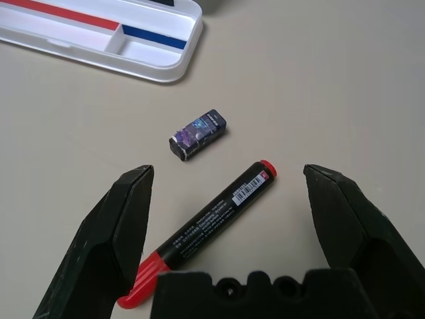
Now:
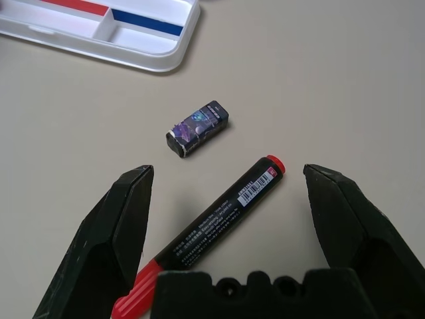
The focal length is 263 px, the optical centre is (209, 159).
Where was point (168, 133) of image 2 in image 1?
[171, 139]
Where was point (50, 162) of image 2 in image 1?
[64, 162]
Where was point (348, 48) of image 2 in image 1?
[340, 62]
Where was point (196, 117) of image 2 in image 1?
[196, 125]
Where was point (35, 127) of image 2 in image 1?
[51, 131]
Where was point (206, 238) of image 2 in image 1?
[203, 233]
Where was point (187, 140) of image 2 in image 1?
[188, 145]
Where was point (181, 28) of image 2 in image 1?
[185, 42]
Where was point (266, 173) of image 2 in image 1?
[259, 176]
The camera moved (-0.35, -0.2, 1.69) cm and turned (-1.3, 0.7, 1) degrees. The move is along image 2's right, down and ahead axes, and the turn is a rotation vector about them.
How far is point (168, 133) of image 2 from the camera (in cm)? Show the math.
In image 1: (171, 139)
Lens distortion: small
Corrected for the turn = (171, 139) rotated by (1.3, -0.7, -1) degrees = (167, 134)
Parallax in x = 167 − 168 = -1 px, too small to triangulate
Estimated depth ≈ 17.0 cm
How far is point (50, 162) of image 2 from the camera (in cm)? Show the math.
In image 1: (64, 162)
Lens distortion: small
Corrected for the turn = (64, 162) rotated by (1.3, -0.7, -1) degrees = (60, 159)
Parallax in x = 60 − 50 = 10 px
Pixels from centre = 60 − 209 = -149 px
Depth = (focal length × move right − pixels from centre × move ahead) ÷ parallax = (263 × (-0.35) − (-149) × 1.69) ÷ 10 = (-92.05 − (-251.81)) ÷ 10 = 159.76 ÷ 10 = 16.0 cm
